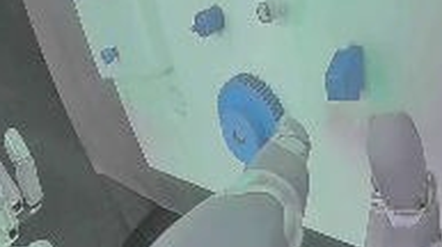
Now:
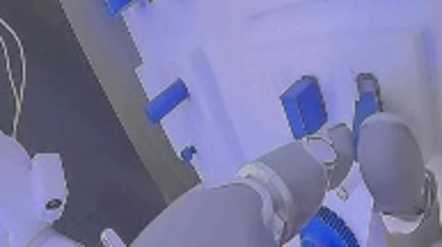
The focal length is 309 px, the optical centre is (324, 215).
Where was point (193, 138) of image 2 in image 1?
[116, 35]
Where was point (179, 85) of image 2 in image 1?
out of view
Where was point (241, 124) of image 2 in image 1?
out of view
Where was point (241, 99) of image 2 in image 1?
out of view
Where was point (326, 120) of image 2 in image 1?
out of view
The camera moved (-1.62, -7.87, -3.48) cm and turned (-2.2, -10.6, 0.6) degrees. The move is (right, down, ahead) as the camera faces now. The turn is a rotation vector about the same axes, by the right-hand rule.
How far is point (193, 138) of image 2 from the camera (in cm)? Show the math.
Same point in image 1: (116, 35)
Lens distortion: too large to triangulate
Depth ≈ 30.0 cm
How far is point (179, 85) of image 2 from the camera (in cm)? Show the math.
Same point in image 1: out of view, so can't triangulate
Depth ≈ 23.6 cm
